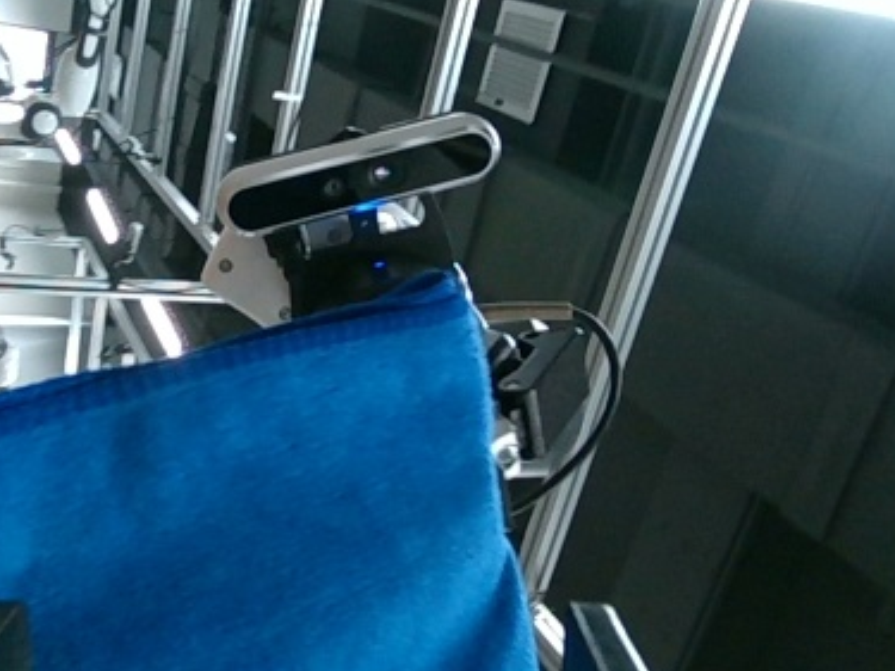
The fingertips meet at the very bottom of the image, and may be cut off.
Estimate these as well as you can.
Measured along the approach axis, the fingertips are short of the cloth @ [249, 540] by 0.030 meters.
The arm's lateral step to align the jaws with the cloth @ [249, 540] is 0.012 meters to the left.
